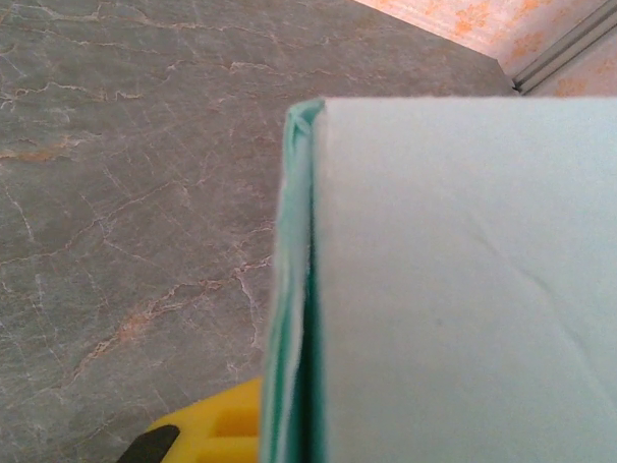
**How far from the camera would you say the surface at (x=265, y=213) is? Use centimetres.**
26 centimetres

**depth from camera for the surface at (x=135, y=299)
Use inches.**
8 inches

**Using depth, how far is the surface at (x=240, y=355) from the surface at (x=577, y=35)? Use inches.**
27 inches

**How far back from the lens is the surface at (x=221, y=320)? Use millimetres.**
212 millimetres

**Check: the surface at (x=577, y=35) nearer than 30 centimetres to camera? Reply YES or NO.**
NO

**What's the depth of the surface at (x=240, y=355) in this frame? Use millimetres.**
209 millimetres

